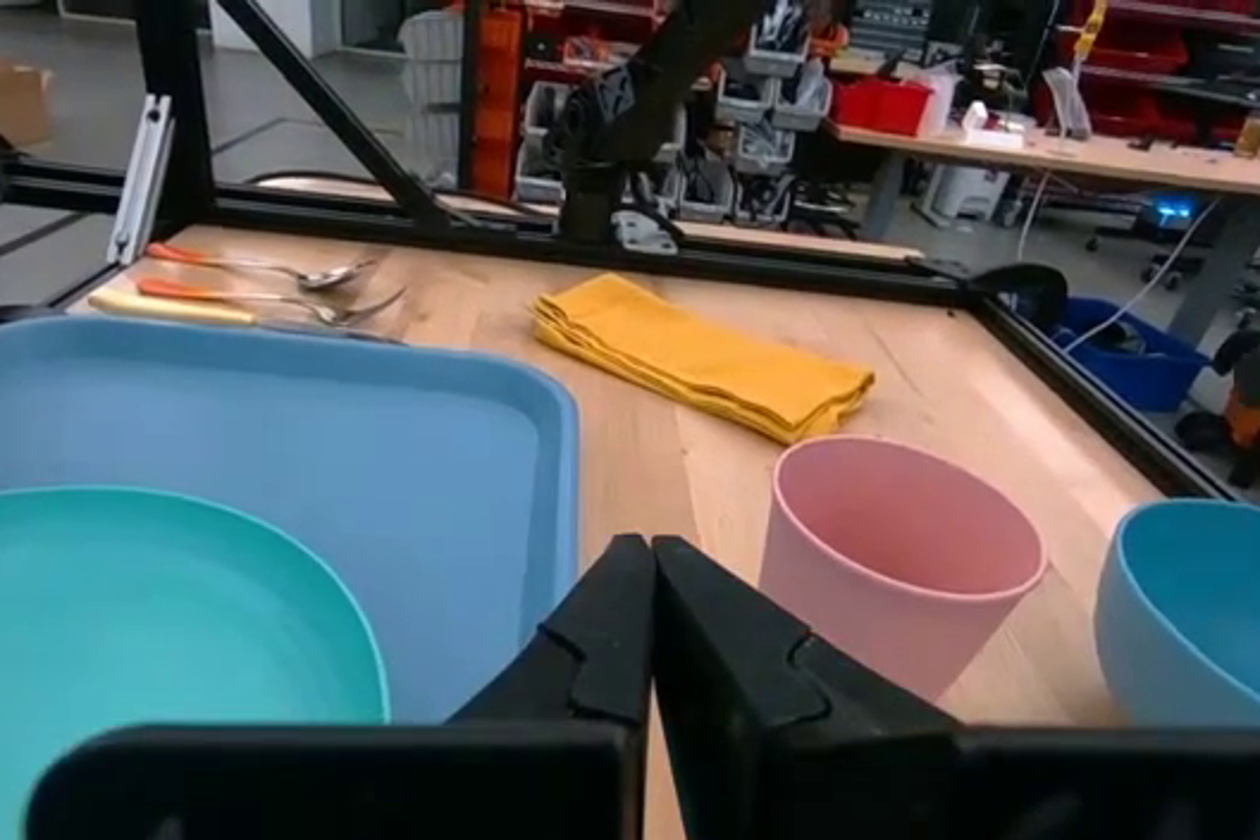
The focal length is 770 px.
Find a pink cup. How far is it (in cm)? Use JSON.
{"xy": [903, 561], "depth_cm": 27.3}
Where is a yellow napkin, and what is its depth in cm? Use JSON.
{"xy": [760, 383], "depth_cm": 51.1}
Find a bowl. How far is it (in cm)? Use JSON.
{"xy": [1215, 573], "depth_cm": 32.1}
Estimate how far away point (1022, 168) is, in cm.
216.1
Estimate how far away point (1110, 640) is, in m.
0.274
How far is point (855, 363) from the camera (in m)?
0.588
